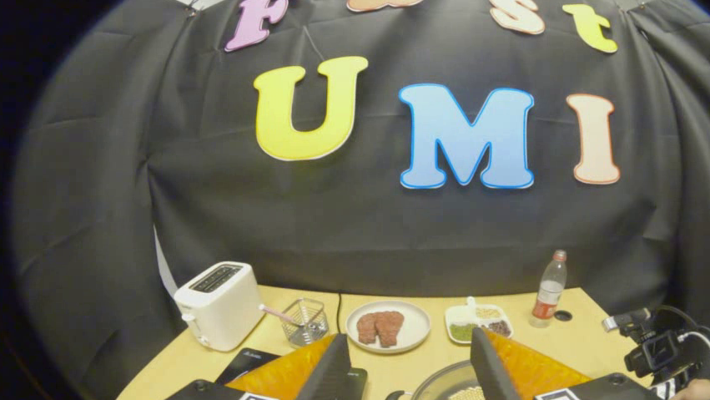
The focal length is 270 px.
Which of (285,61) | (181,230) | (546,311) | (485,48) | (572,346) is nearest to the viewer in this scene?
(572,346)

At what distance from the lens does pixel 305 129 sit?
759mm

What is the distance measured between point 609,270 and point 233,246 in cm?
138.8

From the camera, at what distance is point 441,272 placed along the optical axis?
749mm

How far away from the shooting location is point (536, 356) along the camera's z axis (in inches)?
3.21

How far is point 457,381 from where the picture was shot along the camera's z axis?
35.1cm

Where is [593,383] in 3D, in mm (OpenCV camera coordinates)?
(81, 74, 41)

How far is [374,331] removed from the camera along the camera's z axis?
0.610m

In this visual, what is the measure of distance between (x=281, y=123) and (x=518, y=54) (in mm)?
749

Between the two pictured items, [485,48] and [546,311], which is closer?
[546,311]

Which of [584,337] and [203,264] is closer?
[584,337]

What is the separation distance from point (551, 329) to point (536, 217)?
377 mm

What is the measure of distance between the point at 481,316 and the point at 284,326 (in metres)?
0.520

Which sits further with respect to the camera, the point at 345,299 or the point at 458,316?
the point at 345,299

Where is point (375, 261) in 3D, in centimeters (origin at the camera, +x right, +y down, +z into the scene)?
(5.7, 21.2, 78.6)

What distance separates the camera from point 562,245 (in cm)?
64.3

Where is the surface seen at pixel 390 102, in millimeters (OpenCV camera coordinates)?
(89, -310, 692)

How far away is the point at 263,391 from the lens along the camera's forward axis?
3.06 inches

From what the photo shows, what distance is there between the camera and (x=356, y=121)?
71.5 centimetres

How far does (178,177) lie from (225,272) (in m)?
0.507

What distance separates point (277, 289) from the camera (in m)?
0.870

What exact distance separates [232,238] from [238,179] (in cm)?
23.6

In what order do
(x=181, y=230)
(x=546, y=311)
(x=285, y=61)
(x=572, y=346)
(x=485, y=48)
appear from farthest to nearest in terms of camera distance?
(x=181, y=230) > (x=285, y=61) > (x=485, y=48) > (x=546, y=311) > (x=572, y=346)
